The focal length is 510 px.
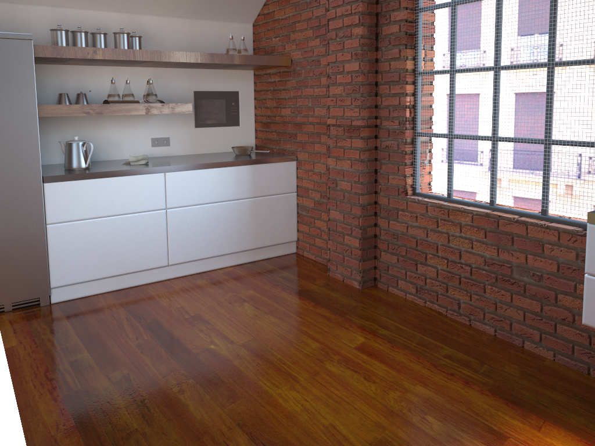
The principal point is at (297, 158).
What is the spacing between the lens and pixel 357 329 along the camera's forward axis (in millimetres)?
2988

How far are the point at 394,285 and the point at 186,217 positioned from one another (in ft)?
5.30

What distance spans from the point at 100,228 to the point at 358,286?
72.9 inches

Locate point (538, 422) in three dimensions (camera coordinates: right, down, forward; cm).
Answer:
(100, 109, 211)

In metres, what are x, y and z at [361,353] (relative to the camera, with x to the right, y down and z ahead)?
(0.34, 1.03, 2.70)

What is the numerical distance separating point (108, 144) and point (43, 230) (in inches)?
41.9

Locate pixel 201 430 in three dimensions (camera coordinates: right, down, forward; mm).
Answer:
(-389, 1107, 2081)

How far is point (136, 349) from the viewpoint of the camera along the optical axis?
2.78m

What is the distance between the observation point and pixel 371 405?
7.36ft

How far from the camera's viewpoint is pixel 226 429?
6.85 feet

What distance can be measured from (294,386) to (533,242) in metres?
1.42

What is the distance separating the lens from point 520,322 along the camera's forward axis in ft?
9.05

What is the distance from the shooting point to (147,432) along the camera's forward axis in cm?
207

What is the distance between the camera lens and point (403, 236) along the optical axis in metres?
3.43

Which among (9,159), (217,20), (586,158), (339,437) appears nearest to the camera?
(339,437)

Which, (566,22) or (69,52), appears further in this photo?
(566,22)

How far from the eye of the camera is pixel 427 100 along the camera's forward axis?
3430 mm

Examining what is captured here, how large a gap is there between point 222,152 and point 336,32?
1.71 m

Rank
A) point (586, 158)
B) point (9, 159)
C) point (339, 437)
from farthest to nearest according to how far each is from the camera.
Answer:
point (586, 158) > point (9, 159) > point (339, 437)

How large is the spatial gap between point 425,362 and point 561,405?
0.62 meters

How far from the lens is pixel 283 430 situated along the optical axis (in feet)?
6.81

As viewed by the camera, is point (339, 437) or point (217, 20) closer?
point (339, 437)

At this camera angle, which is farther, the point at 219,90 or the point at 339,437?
the point at 219,90
